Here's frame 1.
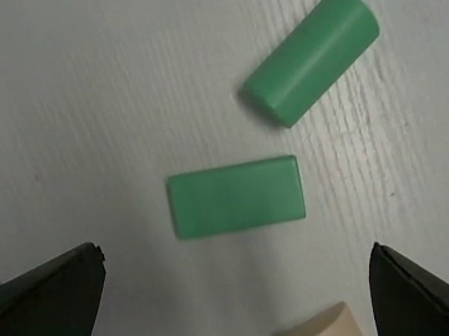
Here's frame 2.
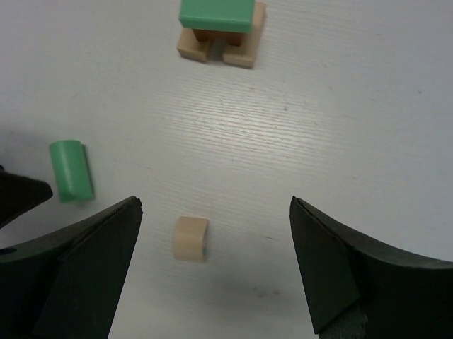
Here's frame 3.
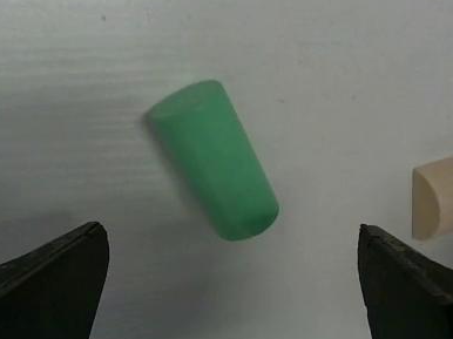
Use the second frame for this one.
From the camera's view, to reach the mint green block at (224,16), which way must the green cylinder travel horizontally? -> Right
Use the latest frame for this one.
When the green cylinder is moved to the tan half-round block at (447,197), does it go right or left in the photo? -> Right
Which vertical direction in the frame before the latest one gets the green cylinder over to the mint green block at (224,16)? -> Up
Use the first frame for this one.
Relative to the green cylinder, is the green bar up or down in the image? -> Down
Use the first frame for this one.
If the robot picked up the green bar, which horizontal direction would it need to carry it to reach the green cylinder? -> Right
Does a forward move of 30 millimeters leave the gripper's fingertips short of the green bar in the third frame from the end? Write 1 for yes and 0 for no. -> 1
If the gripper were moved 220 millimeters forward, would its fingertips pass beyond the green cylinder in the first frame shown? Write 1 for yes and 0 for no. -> 1
